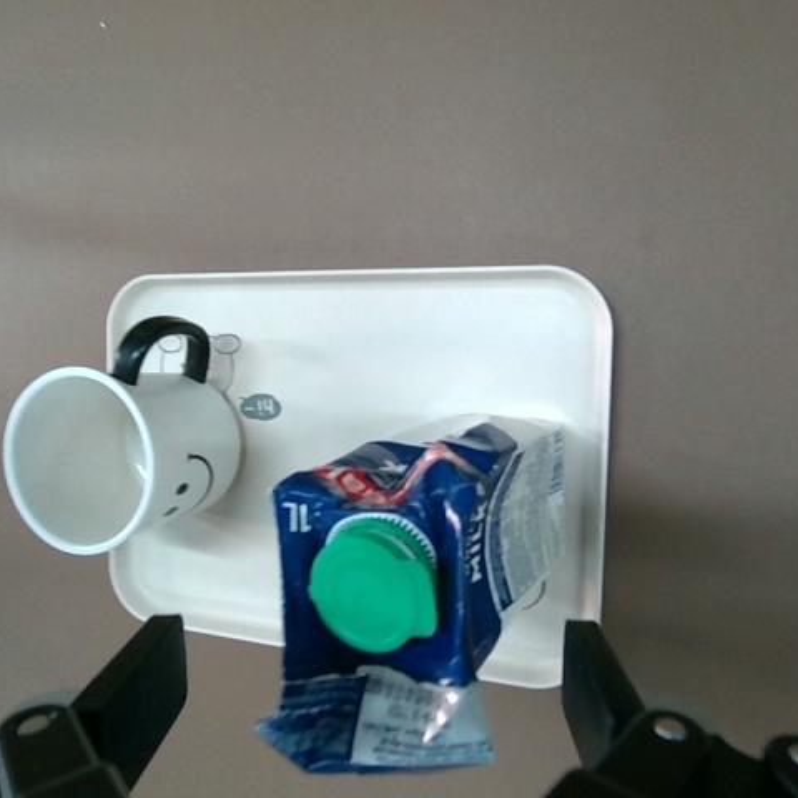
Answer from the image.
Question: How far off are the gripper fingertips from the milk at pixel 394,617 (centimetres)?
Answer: 1.1 centimetres

